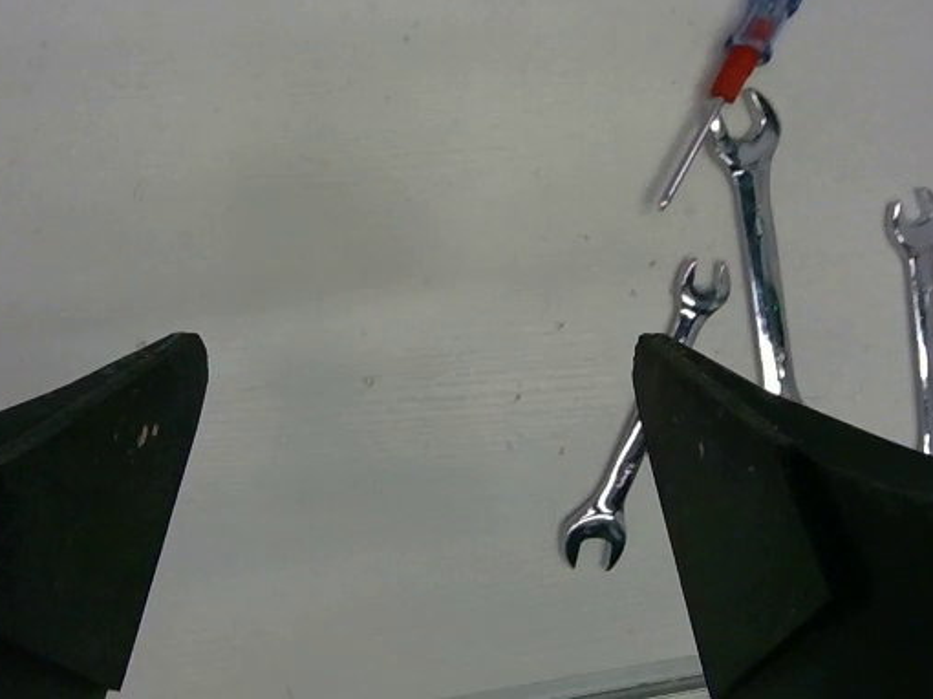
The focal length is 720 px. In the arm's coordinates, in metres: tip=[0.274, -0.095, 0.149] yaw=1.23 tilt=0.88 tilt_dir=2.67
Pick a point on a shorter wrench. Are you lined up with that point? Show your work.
Shorter wrench: at (600, 516)
Going straight down, the gripper lands at: (375, 304)
Error right in the picture ≈ 0.099 m
Error up in the picture ≈ -0.096 m
Picture right, in the arm's axes = (cos(yaw), sin(yaw)) = (cos(1.23), sin(1.23)) = (0.334, 0.942)
Picture up, in the arm's axes = (-sin(yaw), cos(yaw)) = (-0.942, 0.334)
Move = error right × picture right + error up × picture up = 0.099 × (0.334, 0.942) + (-0.096) × (-0.942, 0.334) = (0.123, 0.061) m
New position = tip + move = (0.274, -0.095) + (0.123, 0.061) = (0.397, -0.034) m
Length of the move = √(0.123² + 0.061²) = 0.137 m
Lined up (within 0.02 m)? 0.137 ≥ 0.02, so no
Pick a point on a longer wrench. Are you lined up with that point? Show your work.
Longer wrench: at (747, 154)
Going straight down, the gripper lands at: (375, 304)
Error right in the picture ≈ 0.165 m
Error up in the picture ≈ 0.065 m
Picture right, in the arm's axes = (cos(yaw), sin(yaw)) = (cos(1.23), sin(1.23)) = (0.334, 0.942)
Picture up, in the arm's axes = (-sin(yaw), cos(yaw)) = (-0.942, 0.334)
Move = error right × picture right + error up × picture up = 0.165 × (0.334, 0.942) + 0.065 × (-0.942, 0.334) = (-0.006, 0.177) m
New position = tip + move = (0.274, -0.095) + (-0.006, 0.177) = (0.268, 0.082) m
Length of the move = √((-0.006)² + 0.177²) = 0.177 m
Lined up (within 0.02 m)? 0.177 ≥ 0.02, so no
